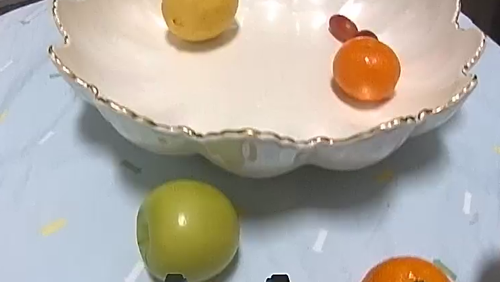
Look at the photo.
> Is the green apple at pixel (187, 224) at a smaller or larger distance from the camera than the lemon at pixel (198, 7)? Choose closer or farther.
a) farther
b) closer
b
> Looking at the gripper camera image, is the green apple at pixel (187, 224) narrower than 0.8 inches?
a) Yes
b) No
b
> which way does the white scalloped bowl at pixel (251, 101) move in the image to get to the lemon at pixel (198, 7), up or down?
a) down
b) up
b
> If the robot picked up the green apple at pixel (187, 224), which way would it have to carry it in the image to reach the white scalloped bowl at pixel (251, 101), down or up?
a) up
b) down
a
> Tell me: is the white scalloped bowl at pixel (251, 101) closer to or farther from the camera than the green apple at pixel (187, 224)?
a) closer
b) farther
b
